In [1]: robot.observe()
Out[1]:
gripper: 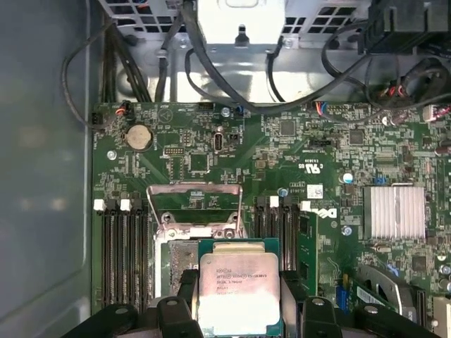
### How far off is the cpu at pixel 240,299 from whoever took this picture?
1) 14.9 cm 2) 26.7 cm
1) 14.9 cm

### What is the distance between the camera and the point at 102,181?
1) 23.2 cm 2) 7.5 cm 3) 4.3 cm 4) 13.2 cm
1) 23.2 cm

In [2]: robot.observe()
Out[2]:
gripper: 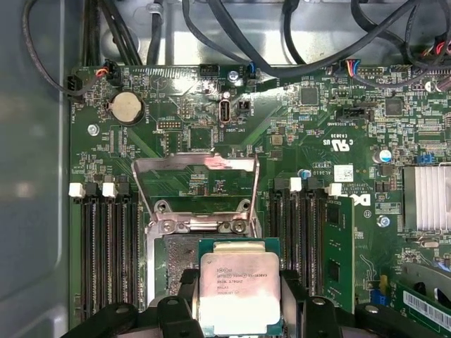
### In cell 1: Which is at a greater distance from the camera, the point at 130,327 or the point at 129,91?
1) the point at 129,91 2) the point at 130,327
1) the point at 129,91

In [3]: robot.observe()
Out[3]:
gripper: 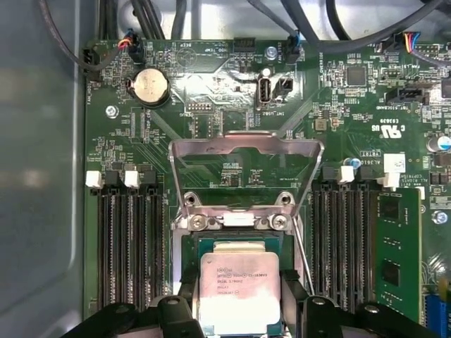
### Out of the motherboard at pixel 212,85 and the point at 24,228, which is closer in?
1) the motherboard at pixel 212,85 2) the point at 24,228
2) the point at 24,228

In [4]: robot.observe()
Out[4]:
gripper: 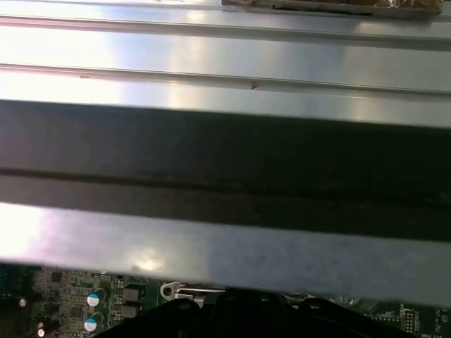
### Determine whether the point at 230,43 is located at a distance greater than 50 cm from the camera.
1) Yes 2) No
2) No

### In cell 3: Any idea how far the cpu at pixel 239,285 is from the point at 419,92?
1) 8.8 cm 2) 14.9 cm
2) 14.9 cm

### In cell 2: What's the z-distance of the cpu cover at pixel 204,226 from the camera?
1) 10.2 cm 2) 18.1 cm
2) 18.1 cm

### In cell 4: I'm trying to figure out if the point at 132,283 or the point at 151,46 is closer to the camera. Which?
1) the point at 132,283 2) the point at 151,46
1) the point at 132,283

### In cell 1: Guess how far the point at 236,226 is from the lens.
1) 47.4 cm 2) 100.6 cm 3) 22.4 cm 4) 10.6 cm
3) 22.4 cm

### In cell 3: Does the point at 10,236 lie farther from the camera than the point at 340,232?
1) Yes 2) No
2) No

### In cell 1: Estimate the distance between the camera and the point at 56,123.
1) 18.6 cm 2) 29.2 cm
1) 18.6 cm

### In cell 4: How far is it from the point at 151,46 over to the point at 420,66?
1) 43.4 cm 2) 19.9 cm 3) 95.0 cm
2) 19.9 cm

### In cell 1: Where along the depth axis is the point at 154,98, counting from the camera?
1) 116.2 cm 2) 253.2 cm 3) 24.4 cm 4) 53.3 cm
3) 24.4 cm

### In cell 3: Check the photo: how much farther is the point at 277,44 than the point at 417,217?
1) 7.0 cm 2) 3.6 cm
2) 3.6 cm

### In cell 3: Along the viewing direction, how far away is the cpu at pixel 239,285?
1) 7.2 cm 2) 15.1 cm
2) 15.1 cm

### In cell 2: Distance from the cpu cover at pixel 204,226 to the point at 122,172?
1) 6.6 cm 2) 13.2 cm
1) 6.6 cm

